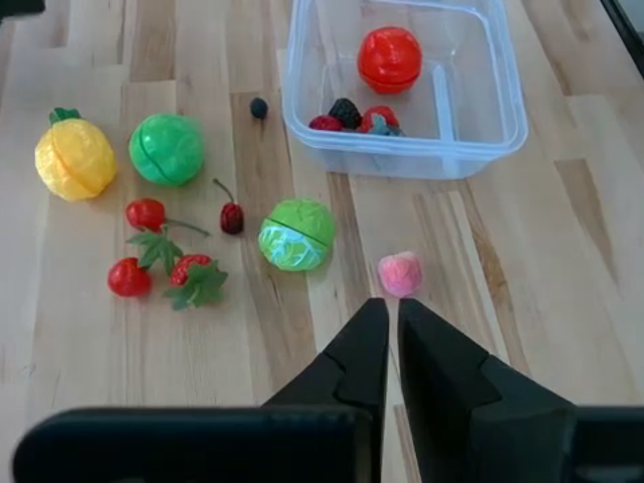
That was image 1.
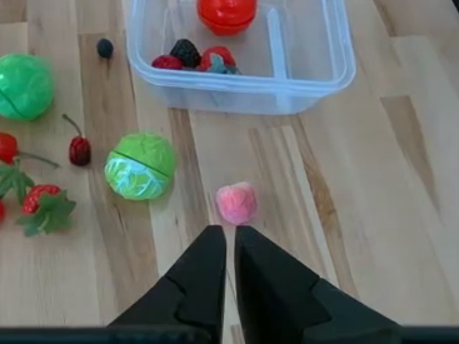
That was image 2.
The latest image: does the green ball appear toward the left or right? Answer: left
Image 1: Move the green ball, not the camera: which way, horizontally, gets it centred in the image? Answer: right
